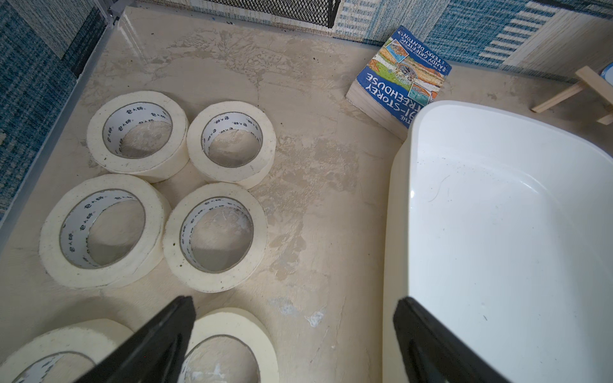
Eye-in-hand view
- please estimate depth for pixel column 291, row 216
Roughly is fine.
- 29 centimeters
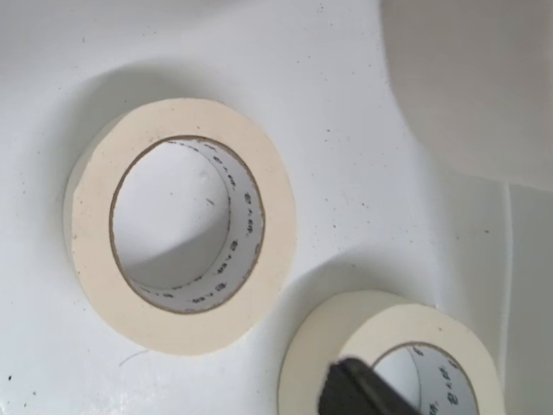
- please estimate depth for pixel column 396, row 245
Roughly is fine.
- 33 centimeters
